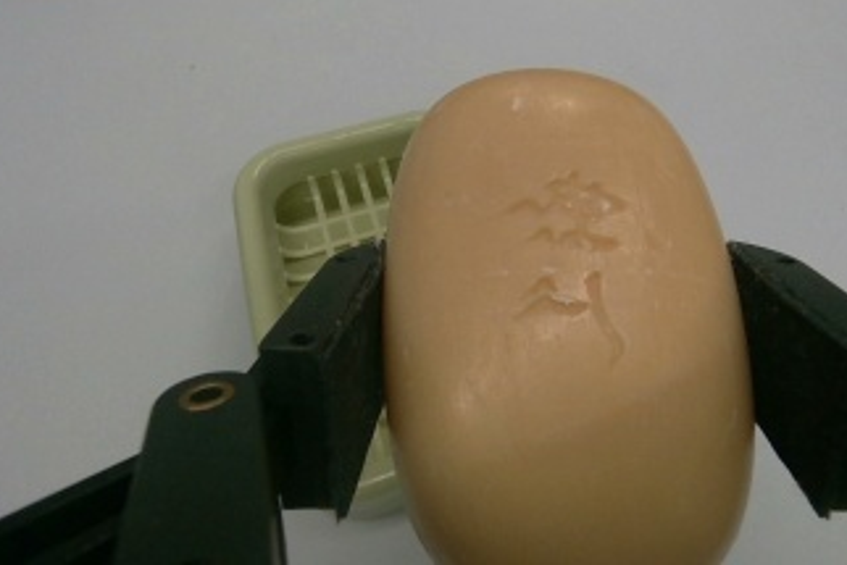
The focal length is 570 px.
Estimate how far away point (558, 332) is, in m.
0.074
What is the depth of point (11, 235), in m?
0.212
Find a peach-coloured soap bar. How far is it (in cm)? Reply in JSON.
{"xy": [569, 363], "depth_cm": 7.3}
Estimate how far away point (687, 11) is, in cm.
28.6
